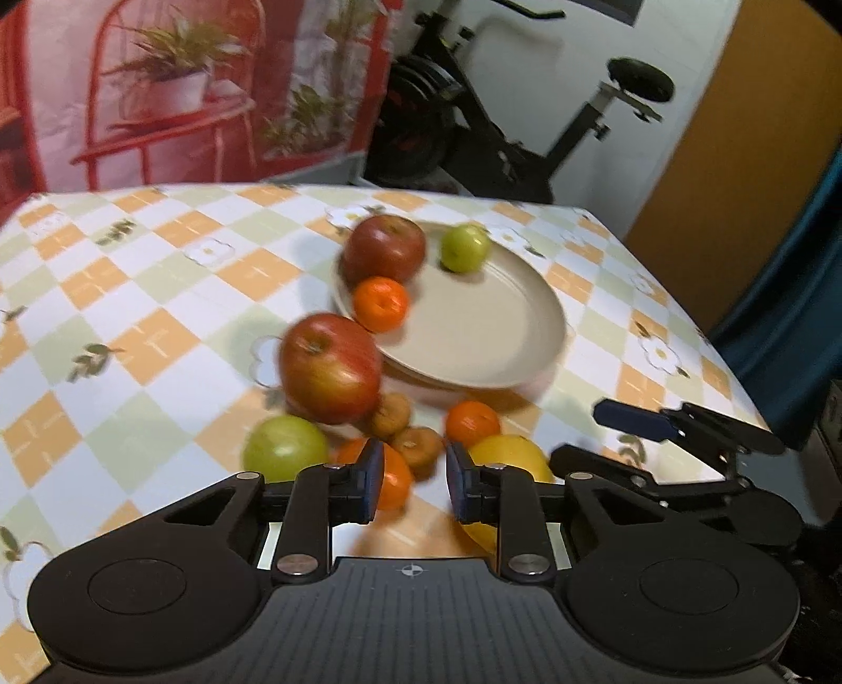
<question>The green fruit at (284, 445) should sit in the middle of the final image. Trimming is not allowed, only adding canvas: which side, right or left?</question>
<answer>Left</answer>
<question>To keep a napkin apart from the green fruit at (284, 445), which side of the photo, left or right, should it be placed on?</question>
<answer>Right</answer>
